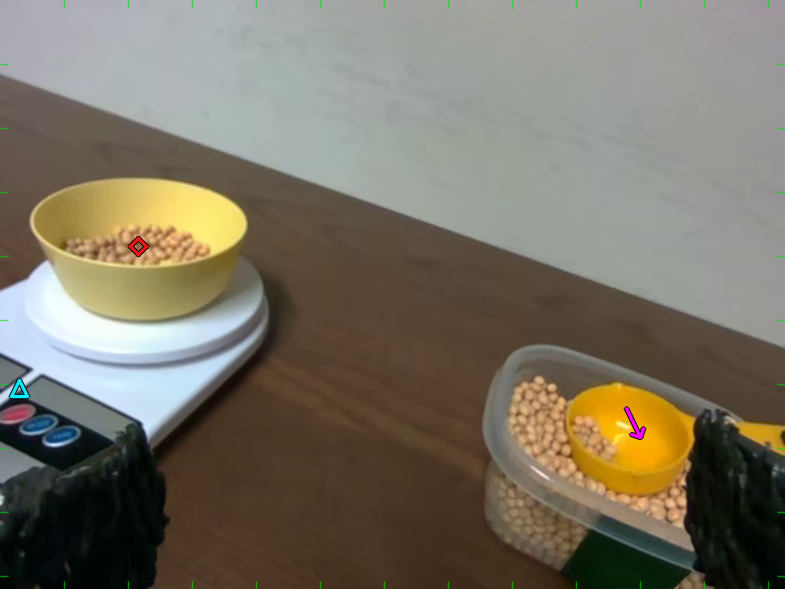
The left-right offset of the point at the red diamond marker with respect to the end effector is 18.6 centimetres left.
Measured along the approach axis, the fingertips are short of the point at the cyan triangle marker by 15.5 centimetres.
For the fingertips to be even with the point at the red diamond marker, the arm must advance 26.2 centimetres.
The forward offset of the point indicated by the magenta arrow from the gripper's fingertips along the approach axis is 17.6 centimetres.
